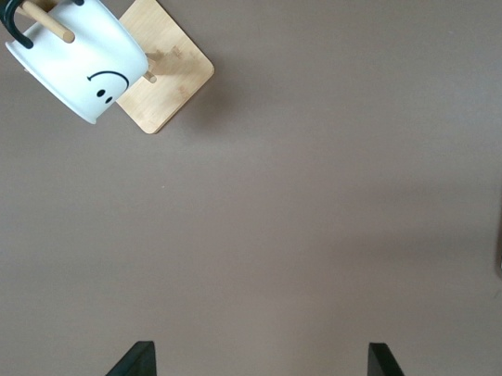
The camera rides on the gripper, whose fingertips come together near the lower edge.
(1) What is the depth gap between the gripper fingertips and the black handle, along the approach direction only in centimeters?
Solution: 14.9 centimeters
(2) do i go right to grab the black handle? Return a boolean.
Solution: False
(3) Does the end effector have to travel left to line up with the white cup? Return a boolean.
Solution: True
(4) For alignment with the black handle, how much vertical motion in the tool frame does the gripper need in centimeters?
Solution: Up by 22.1 centimeters
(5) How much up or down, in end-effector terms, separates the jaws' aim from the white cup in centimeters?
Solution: Up by 19.0 centimeters
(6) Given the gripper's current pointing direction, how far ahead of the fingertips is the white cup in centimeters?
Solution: 18.3 centimeters
